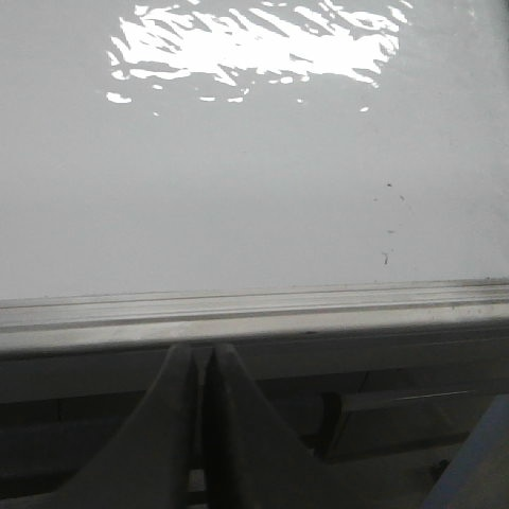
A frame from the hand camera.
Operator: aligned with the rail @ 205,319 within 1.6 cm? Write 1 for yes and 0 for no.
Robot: 0
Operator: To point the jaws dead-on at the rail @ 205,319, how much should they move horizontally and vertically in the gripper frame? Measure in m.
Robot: 0.002 to the right, then 0.028 down
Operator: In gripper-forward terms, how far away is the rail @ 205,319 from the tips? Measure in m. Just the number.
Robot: 0.076
